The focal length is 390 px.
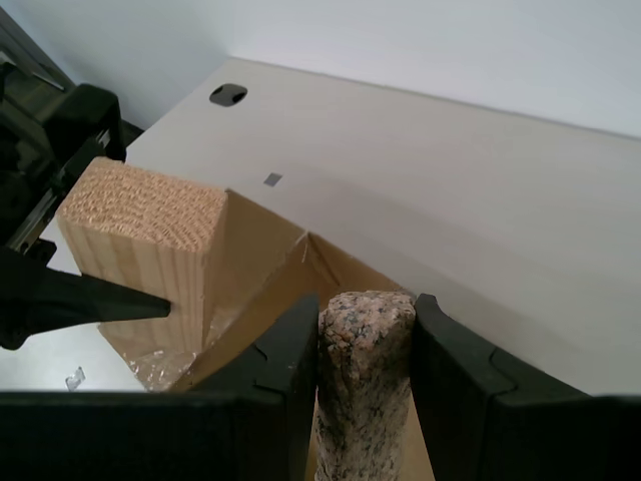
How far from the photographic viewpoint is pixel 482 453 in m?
0.06

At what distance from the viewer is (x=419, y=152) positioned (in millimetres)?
539

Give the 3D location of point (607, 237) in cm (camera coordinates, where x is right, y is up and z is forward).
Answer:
(28.4, 0.7, 39.3)

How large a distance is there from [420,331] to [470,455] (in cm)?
2.8

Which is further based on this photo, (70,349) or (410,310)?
(70,349)

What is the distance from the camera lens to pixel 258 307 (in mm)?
367

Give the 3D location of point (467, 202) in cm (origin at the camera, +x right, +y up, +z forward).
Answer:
(16.8, 5.1, 47.0)

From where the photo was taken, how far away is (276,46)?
0.74m

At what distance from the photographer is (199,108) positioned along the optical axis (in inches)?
31.43

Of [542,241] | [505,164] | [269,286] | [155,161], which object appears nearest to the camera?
[269,286]

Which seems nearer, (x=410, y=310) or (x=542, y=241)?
(x=410, y=310)

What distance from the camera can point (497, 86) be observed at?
516mm

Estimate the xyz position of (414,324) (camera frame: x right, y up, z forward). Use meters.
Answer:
(0.020, -0.019, 0.092)

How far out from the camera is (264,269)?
0.36 meters

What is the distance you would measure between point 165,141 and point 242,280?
1.724 ft

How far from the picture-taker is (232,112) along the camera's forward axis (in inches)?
29.33

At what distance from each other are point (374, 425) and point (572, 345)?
1.078 feet

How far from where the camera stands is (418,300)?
0.341ft

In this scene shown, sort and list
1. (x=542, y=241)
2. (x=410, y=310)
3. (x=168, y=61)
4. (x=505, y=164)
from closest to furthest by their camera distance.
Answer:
(x=410, y=310), (x=542, y=241), (x=505, y=164), (x=168, y=61)

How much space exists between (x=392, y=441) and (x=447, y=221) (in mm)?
387

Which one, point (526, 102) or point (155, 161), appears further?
point (155, 161)

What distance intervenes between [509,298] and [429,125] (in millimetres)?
286

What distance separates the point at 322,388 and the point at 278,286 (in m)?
0.28
